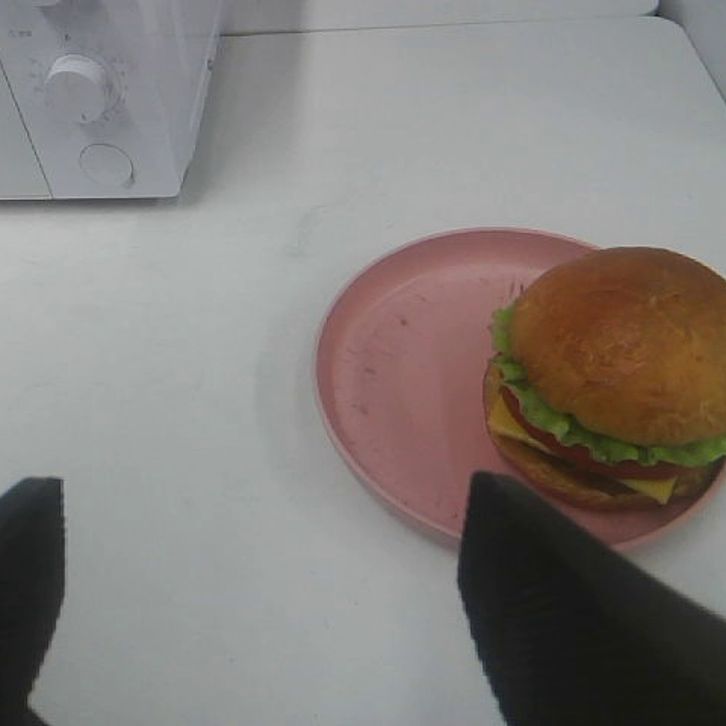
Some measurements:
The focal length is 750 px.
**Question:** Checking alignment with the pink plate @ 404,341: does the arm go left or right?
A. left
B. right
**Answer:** B

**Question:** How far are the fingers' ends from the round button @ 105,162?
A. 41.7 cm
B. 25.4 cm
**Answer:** A

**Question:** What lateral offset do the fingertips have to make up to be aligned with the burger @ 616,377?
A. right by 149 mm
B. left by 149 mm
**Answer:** A

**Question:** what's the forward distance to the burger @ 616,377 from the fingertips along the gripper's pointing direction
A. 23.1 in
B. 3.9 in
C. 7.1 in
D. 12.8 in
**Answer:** C

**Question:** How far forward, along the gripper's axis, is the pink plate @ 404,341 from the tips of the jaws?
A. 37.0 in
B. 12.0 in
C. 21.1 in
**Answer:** B

